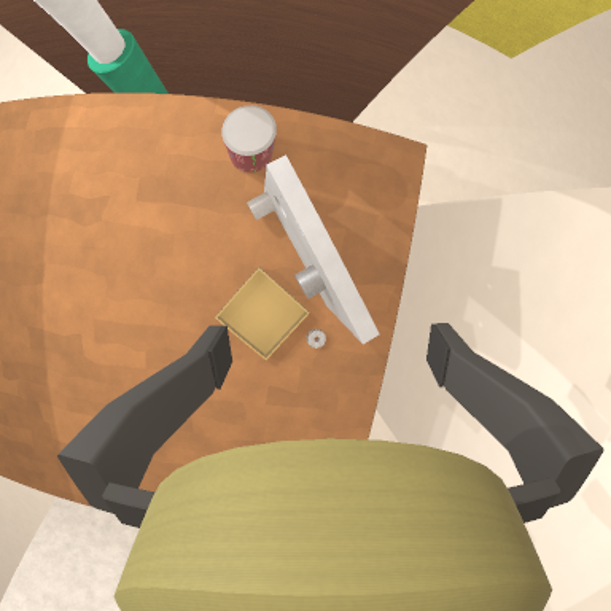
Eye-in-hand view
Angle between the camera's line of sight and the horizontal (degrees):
76°
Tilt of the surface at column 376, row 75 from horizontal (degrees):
90°
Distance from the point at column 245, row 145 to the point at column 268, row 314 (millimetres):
262 mm
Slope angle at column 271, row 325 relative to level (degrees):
0°
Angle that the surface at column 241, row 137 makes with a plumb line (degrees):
90°
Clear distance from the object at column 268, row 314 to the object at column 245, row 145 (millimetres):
145 mm
